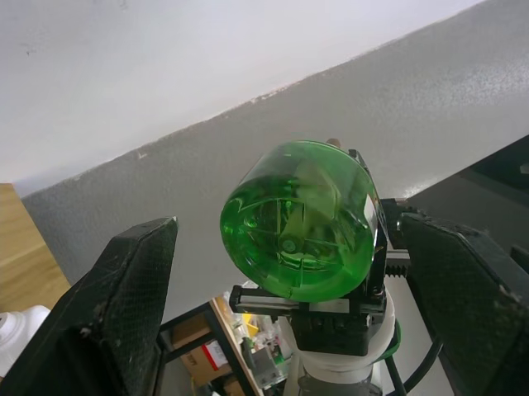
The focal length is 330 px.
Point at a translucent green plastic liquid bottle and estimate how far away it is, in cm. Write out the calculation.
Location: (298, 219)
Opposite edges: (245, 175), (369, 269)
Size in the image = √((369 − 245)² + (269 − 175)²) = 156 px
Physical size ≈ 4.3 cm
Distance from the camera = focal length × physical size / size in the image = 330 × 4.3 / 156 = 9.1 cm
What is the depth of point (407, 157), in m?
0.759
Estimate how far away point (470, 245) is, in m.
0.074
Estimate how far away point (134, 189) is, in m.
0.628
